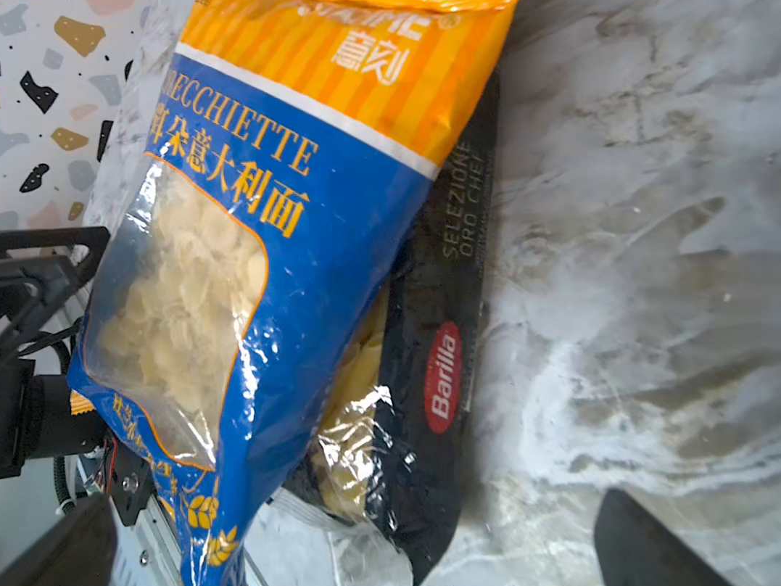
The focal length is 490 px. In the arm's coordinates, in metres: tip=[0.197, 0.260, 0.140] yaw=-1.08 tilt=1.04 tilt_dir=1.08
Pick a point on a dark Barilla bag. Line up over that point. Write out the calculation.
Dark Barilla bag: at (378, 468)
Where the gripper would land: (583, 468)
Error right in the image ≈ -0.062 m
Error up in the image ≈ 0.000 m
Image right, in the arm's axes = (cos(yaw), sin(yaw)) = (cos(-1.08), sin(-1.08)) = (0.471, -0.882)
Image up, in the arm's axes = (-sin(yaw), cos(yaw)) = (0.882, 0.471)
Move = error right × image right + error up × image up = -0.062 × (0.471, -0.882) + 0.000 × (0.882, 0.471) = (-0.029, 0.055) m
Goal = tip + move = (0.197, 0.260) + (-0.029, 0.055) = (0.168, 0.315) m
Distance to move = √((-0.029)² + 0.055²) = 0.062 m
Already lined up (within 0.02 m)? 0.062 ≥ 0.02, so no
